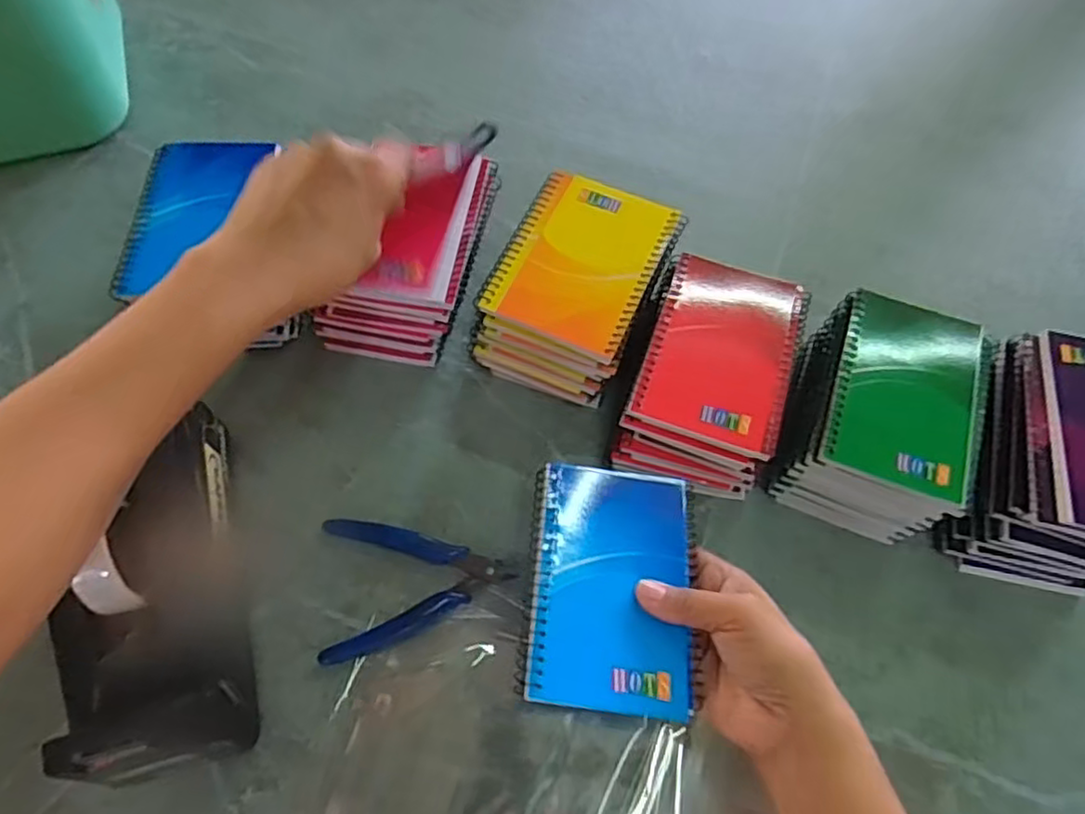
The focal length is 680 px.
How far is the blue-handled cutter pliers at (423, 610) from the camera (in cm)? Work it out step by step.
Edge pixels: (318, 663), (515, 569)
Real size parallel to the image plane: about 13.6 cm
Size in the image = sqrt((515 - 318)^2 + (663 - 569)^2) = 218 px
Distance from the camera = focal length * real size / size in the image = 680 * 13.6 / 218 = 42.4 cm
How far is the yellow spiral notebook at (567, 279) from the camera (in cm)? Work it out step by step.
Edge pixels: (615, 187), (539, 337)
Real size parallel to the image plane: about 11.3 cm
Size in the image = sqrt((615 - 539)^2 + (337 - 187)^2) = 168 px
Distance from the camera = focal length * real size / size in the image = 680 * 11.3 / 168 = 45.7 cm
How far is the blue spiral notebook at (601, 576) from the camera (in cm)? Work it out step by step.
Edge pixels: (609, 470), (609, 714)
Real size parallel to the image plane: about 13.1 cm
Size in the image = 714 - 470 = 244 px
Distance from the camera = focal length * real size / size in the image = 680 * 13.1 / 244 = 36.5 cm
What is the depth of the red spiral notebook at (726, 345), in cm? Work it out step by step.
Edge pixels: (754, 272), (694, 439)
Real size parallel to the image plane: about 11.4 cm
Size in the image = sqrt((754 - 694)^2 + (439 - 272)^2) = 177 px
Distance from the camera = focal length * real size / size in the image = 680 * 11.4 / 177 = 43.8 cm
